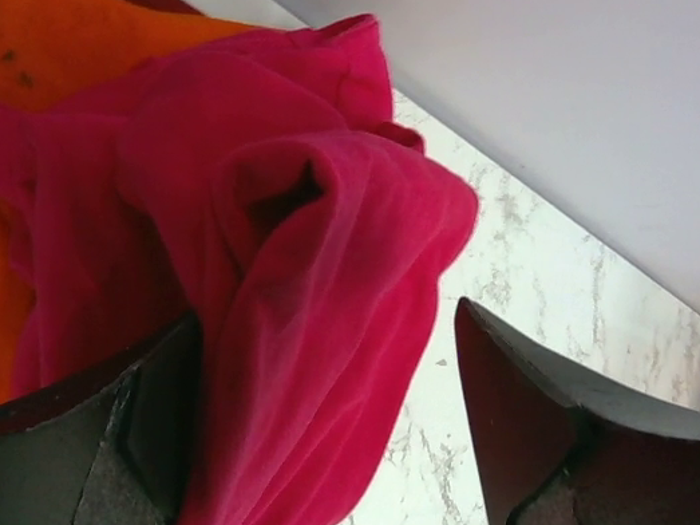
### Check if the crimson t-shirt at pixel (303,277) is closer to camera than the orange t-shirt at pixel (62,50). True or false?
true

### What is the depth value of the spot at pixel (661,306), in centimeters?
The camera is 64.1 centimeters from the spot at pixel (661,306).

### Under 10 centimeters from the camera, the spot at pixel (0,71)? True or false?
false

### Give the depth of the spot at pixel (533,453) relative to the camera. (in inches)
That's 3.6 inches.

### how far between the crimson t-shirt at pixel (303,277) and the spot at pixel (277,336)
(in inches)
My estimate is 0.6 inches.

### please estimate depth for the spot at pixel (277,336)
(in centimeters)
The camera is 11.8 centimeters from the spot at pixel (277,336).

